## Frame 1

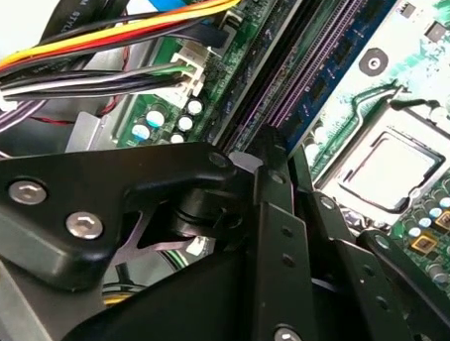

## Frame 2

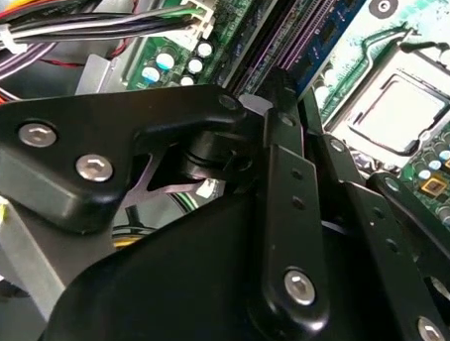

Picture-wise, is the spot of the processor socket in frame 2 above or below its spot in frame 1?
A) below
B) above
B

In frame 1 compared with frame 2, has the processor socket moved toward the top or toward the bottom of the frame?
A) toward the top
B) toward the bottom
B

